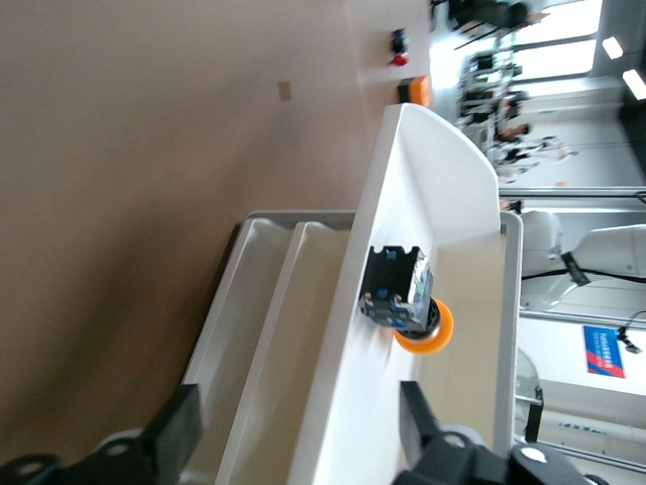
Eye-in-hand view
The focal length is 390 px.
From the lens, the spot at (314,196) is about 60.4cm away.
Between the spot at (346,152) and the spot at (409,201), the more distant from the lens is the spot at (346,152).
The spot at (454,402) lies at roughly 31.7cm from the camera.
The spot at (246,39) has a depth from the camera of 43.6cm.
